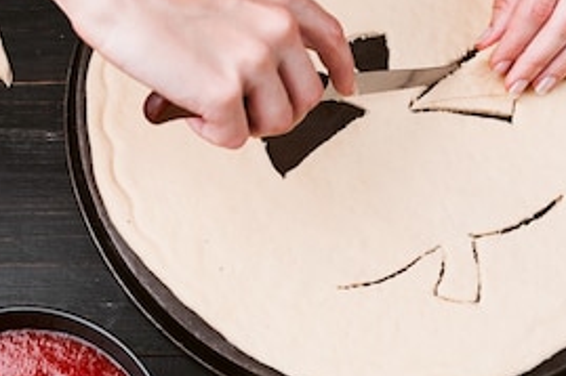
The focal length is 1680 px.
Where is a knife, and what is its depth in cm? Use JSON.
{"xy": [365, 87], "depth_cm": 92.8}
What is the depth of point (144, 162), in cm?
91.9
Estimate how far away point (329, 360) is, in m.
0.88
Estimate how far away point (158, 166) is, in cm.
91.8
